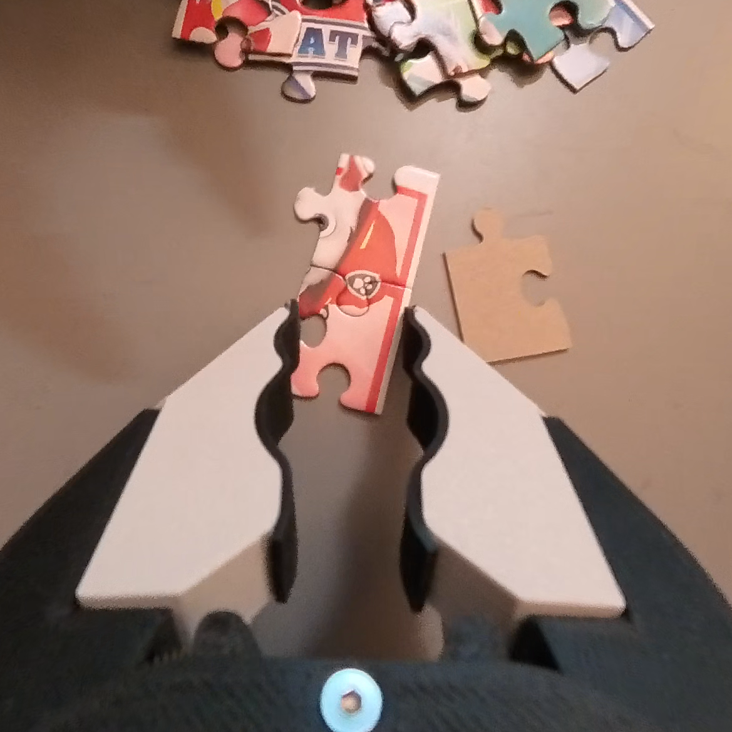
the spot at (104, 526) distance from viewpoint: 71 mm
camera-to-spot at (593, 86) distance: 173 mm
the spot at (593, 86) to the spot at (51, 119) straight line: 181 mm
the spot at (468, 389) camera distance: 100 mm
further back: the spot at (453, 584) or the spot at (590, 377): the spot at (590, 377)
